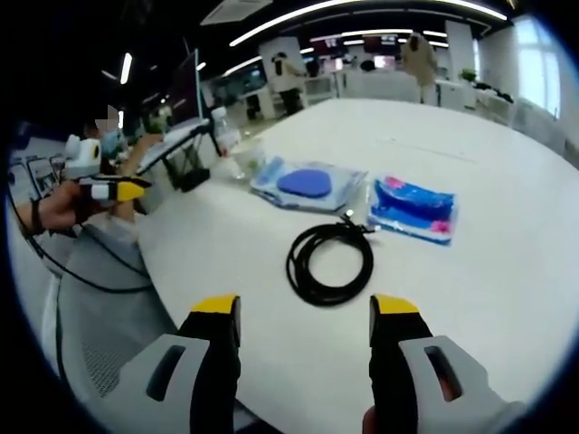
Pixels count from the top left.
### Under 500 millimetres from the camera, the blue packet seen at (x=413, y=210)?
(1) No
(2) Yes
(2)

### Guess how far pixel (x=185, y=214) is from the lens.
(1) 220 millimetres
(2) 125 millimetres
(3) 386 millimetres
(3)

### Could you estimate how far pixel (x=241, y=146) is from the camera?
(1) 750 millimetres
(2) 208 millimetres
(3) 395 millimetres
(4) 1423 millimetres
(3)

### Depth check: is pixel (x=300, y=103) in front of pixel (x=381, y=305) from the camera's point of view?
(1) No
(2) Yes
(1)

